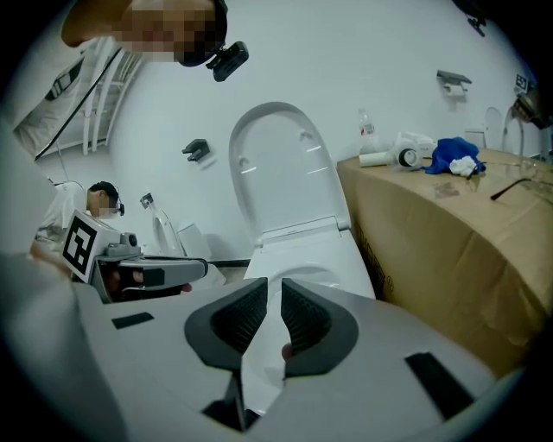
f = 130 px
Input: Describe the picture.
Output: A fisheye view over a gripper's black jaws shows a white toilet with its lid up, a brown surface holding assorted items on the right, and people wearing head-mounted devices on the left and at the top.
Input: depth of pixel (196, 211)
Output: Around 1.052 metres
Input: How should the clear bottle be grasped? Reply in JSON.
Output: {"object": "clear bottle", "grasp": "around the middle of the body", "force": "gentle", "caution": "avoid squeezing or tipping it"}
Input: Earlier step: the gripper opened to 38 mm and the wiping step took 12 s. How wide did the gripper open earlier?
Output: The gripper opened to 38 mm.
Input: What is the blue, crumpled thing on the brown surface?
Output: Probably a cloth or plastic bag
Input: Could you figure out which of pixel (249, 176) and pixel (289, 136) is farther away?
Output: Pixel (249, 176)
